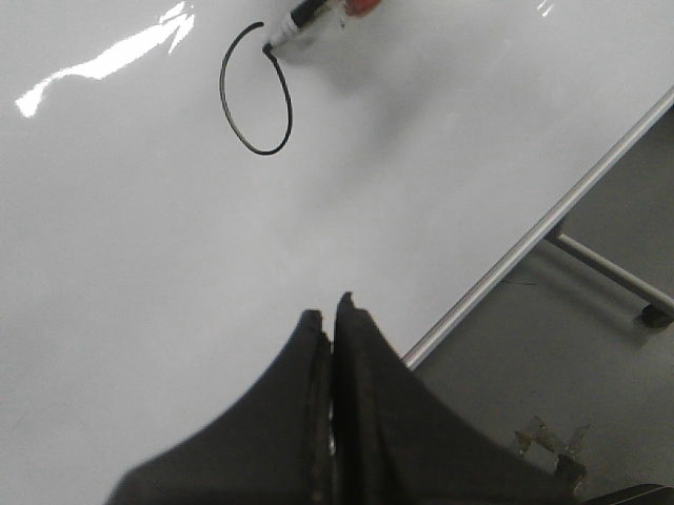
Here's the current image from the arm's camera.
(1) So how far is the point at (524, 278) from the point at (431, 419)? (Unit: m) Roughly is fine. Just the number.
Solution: 1.31
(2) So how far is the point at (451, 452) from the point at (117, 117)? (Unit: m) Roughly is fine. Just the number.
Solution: 0.29
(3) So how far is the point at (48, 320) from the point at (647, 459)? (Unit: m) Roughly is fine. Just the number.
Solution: 1.16
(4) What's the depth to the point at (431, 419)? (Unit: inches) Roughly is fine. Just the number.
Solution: 3
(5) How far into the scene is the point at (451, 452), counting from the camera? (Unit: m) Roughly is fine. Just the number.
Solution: 0.07
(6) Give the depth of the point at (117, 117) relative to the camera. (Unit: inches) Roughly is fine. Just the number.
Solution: 12
